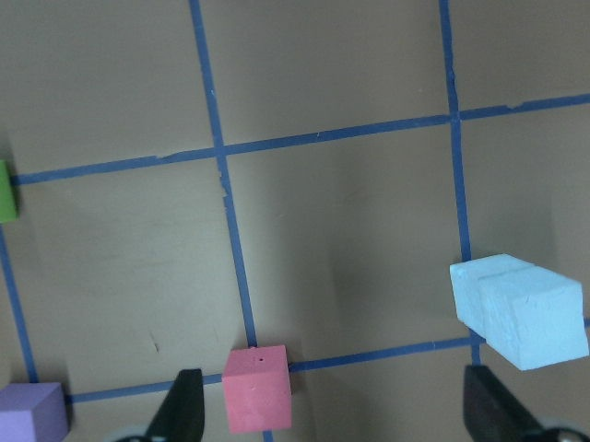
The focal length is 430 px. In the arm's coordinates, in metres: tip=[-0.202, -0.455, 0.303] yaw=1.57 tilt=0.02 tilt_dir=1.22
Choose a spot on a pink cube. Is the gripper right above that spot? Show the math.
Pink cube: pixel (256, 387)
Going straight down, the gripper lands at: (304, 243)
Gap right in the image ~ -0.050 m
Gap up in the image ~ -0.135 m
Image right, in the arm's axes = (cos(yaw), sin(yaw)) = (cos(1.57), sin(1.57)) = (0.001, 1.000)
Image up, in the arm's axes = (-sin(yaw), cos(yaw)) = (-1.000, 0.001)
Move = gap right * image right + gap up * image up = -0.050 * (0.001, 1.000) + (-0.135) * (-1.000, 0.001) = (0.135, -0.050) m
New position = tip + move = (-0.202, -0.455) + (0.135, -0.050) = (-0.067, -0.505) m
Length of the move = sqrt(0.135**2 + (-0.050)**2) = 0.144 m
Lined up (within 0.02 m)? 0.144 >= 0.02, so no
